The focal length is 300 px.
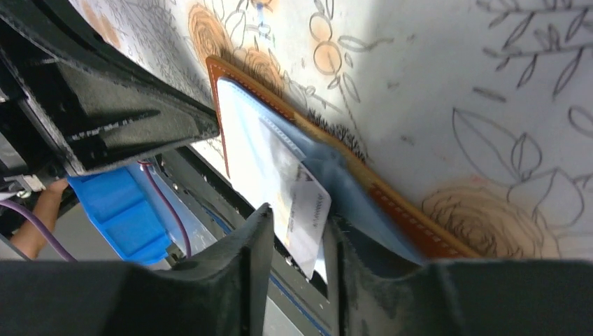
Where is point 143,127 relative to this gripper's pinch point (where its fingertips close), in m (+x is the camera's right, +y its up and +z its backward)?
(-0.092, 0.044, -0.029)

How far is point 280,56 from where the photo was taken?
0.399 ft

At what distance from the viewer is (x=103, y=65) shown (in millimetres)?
156

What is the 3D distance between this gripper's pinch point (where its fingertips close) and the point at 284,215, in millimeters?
16

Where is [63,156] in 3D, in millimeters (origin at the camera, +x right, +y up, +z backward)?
(-131, 8, -166)

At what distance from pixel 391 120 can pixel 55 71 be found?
16.8 cm

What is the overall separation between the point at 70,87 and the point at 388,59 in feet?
0.538

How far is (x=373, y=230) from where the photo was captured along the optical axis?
11.7 cm

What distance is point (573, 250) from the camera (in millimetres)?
79

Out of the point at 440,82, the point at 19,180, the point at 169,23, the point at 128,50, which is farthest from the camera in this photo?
the point at 128,50

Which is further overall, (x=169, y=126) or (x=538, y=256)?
(x=169, y=126)

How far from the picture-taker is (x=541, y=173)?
0.244ft

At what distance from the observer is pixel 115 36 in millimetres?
263

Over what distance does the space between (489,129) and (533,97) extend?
0.041 feet

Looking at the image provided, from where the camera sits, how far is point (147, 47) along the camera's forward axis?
0.220m

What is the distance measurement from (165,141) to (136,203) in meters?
0.575

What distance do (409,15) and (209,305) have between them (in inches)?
3.37

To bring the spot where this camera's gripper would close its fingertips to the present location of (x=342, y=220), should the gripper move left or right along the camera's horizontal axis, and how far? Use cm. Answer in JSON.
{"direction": "right", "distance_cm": 1.8}

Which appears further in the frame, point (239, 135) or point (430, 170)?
point (239, 135)

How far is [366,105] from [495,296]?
8.0 centimetres

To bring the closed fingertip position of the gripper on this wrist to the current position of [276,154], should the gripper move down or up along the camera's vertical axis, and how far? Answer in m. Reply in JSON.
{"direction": "up", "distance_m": 0.026}

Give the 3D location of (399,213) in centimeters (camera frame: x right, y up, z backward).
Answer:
(3.7, -1.6, -11.2)

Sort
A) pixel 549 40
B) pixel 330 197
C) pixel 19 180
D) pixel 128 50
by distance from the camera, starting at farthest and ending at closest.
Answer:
pixel 128 50, pixel 19 180, pixel 330 197, pixel 549 40

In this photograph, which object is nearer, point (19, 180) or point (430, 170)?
point (430, 170)

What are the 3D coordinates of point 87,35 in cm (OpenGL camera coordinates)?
(-11.6, 7.4, -16.3)

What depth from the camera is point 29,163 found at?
15.5cm

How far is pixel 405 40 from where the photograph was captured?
3.22 inches
